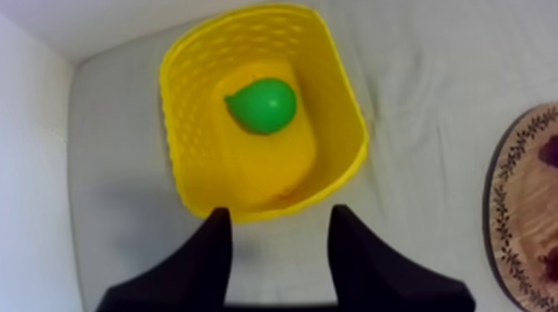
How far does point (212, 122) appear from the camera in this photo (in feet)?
1.470

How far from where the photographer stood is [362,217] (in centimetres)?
41.6

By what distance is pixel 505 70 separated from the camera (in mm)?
427

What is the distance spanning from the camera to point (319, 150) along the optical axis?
42.9 cm

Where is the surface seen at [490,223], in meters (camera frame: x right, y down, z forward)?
(0.272, 0.087, 0.378)

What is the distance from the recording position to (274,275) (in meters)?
0.412

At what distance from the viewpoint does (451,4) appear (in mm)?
461

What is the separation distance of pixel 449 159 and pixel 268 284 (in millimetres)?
284

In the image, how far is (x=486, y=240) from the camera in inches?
15.12

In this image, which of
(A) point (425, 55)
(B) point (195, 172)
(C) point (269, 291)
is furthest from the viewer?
(A) point (425, 55)

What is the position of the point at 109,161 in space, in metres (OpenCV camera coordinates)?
(-0.251, 0.009, 0.468)

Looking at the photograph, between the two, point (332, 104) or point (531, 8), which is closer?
point (332, 104)

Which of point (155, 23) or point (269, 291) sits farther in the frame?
point (155, 23)

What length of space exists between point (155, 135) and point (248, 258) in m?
0.212

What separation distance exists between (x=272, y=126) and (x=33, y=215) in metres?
0.360

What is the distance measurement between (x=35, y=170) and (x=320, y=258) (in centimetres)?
42.0

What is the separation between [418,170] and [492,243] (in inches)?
5.59

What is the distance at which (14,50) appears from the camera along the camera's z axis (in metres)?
0.384

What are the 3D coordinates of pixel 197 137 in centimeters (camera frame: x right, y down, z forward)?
(-9.6, -2.2, 40.0)

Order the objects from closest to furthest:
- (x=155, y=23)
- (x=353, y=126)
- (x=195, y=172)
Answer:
(x=353, y=126) < (x=195, y=172) < (x=155, y=23)

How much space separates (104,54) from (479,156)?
59.6 centimetres

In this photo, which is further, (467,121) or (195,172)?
(467,121)

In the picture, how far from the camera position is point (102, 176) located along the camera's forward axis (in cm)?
46.4
